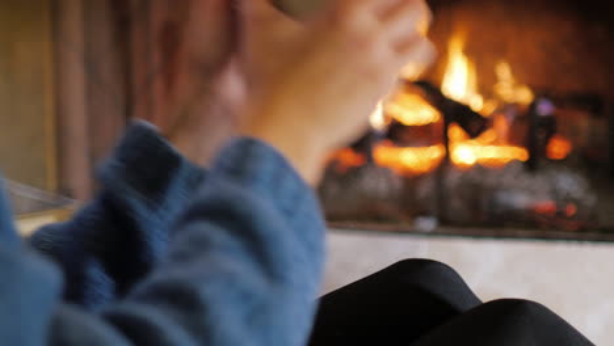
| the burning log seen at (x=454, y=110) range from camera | 2.522 meters |
